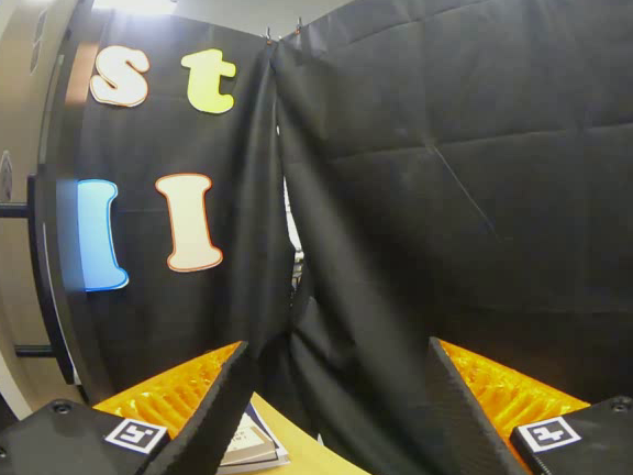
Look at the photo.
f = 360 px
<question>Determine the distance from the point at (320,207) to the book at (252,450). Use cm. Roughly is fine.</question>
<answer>71 centimetres</answer>
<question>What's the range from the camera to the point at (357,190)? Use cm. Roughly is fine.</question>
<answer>83 centimetres</answer>
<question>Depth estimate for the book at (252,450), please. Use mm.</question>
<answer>531 millimetres</answer>
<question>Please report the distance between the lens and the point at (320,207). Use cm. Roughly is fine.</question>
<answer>96 centimetres</answer>
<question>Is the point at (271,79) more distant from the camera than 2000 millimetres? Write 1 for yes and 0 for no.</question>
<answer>0</answer>
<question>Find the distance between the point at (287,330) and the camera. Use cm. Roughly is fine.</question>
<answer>112 centimetres</answer>
